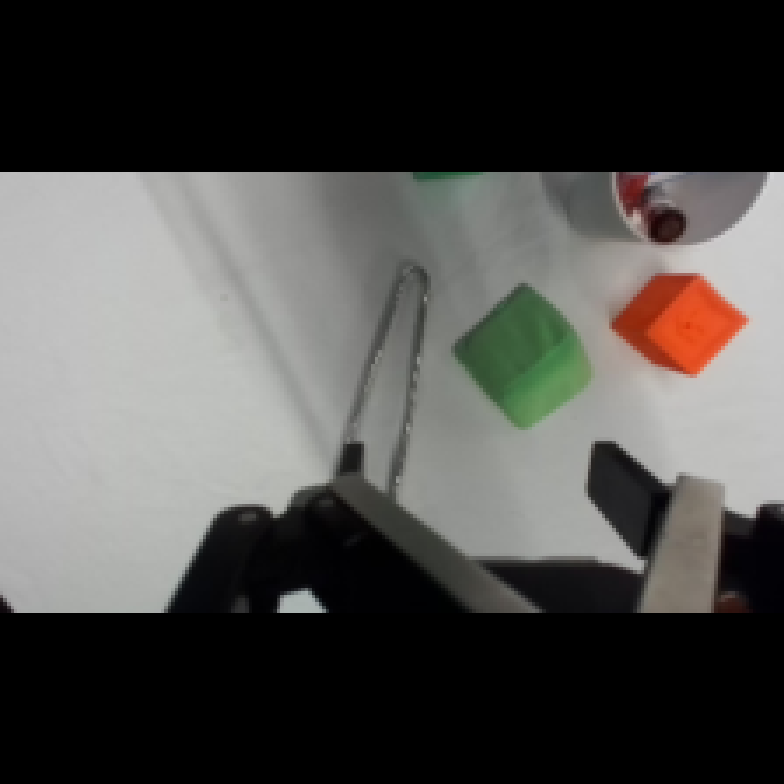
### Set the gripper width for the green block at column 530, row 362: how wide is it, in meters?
0.086 m

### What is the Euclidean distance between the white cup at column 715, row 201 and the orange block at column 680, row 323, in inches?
3.5 in

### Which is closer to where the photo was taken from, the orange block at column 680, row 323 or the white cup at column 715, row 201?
the white cup

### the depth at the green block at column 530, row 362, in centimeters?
34.2 cm

